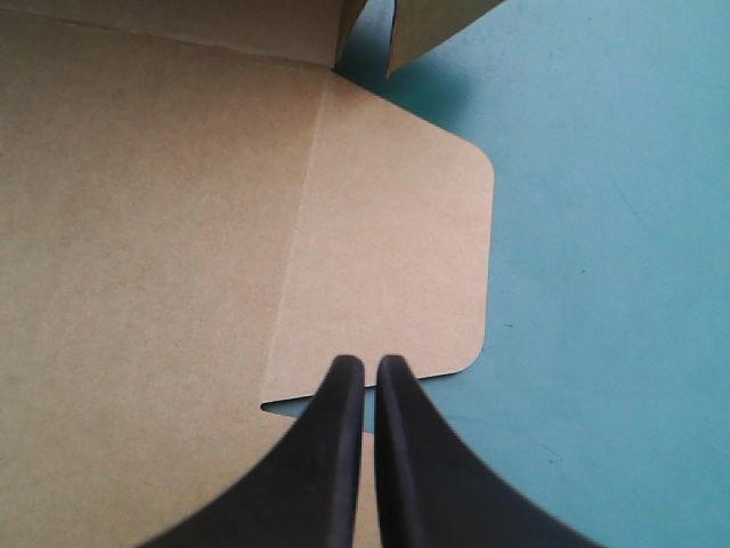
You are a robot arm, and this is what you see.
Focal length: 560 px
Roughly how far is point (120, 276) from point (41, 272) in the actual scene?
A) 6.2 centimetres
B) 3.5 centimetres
B) 3.5 centimetres

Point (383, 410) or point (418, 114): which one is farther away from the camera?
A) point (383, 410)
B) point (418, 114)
B) point (418, 114)

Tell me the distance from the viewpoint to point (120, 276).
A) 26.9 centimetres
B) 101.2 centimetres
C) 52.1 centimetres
A) 26.9 centimetres

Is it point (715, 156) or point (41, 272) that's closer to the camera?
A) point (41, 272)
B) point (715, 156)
A) point (41, 272)

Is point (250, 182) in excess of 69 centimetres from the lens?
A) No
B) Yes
A) No

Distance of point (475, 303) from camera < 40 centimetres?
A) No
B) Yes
B) Yes

